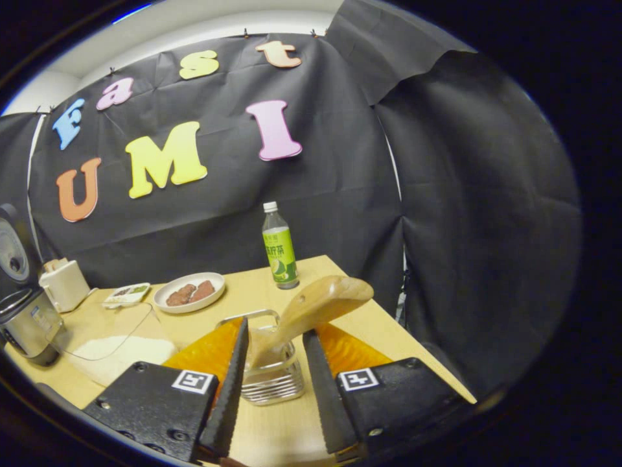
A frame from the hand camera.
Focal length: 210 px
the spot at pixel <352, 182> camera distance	81.8 centimeters
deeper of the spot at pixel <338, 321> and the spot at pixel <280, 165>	the spot at pixel <280, 165>
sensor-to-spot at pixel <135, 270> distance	62.3 centimeters
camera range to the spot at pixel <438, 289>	73.6 centimeters
